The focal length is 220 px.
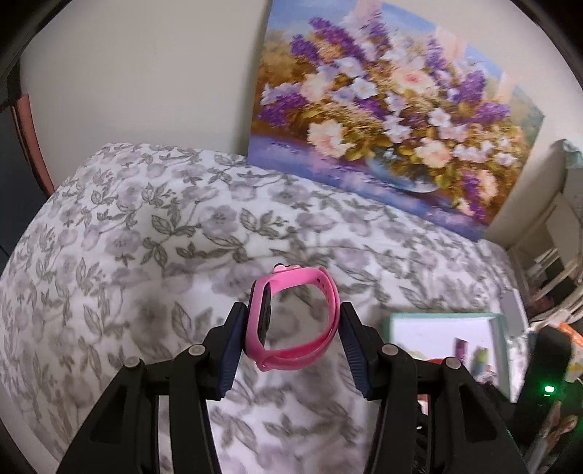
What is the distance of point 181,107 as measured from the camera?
1.290 ft

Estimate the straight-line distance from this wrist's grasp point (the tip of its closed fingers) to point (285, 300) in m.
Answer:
0.15

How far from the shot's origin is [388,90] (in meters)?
0.28

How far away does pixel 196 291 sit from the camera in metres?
0.26

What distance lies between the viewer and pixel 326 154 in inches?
15.30

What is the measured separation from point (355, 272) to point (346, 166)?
0.21 metres

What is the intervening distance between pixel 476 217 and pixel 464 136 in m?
0.20

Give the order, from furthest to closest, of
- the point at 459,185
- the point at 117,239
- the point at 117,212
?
1. the point at 459,185
2. the point at 117,212
3. the point at 117,239

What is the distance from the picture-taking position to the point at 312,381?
0.22 meters

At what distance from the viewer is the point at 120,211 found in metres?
0.32

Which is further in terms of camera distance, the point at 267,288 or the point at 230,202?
the point at 230,202

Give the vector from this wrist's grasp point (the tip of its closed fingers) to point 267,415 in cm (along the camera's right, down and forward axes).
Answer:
(-2.5, 14.4, 6.4)

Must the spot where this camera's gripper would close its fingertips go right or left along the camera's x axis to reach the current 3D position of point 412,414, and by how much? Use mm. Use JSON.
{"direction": "right", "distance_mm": 33}

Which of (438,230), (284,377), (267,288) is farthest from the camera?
(438,230)

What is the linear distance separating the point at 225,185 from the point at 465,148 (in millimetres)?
468

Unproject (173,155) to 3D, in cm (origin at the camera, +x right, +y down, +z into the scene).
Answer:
(-26.7, -21.6, 42.5)

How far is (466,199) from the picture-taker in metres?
0.36

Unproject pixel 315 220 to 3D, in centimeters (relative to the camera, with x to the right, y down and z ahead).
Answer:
(4.1, -5.0, 36.6)

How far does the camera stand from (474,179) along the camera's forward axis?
1.080ft

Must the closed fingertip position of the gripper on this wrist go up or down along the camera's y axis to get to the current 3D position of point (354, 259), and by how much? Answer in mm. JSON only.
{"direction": "up", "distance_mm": 23}

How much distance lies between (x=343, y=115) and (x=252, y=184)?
0.681ft

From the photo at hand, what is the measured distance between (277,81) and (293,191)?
210 mm

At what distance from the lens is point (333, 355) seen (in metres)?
0.25

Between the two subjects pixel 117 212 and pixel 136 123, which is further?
pixel 136 123

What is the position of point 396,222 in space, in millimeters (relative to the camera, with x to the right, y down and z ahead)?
(206, -54, 399)

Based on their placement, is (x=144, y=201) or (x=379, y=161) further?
(x=379, y=161)

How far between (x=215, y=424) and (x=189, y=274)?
0.19 metres
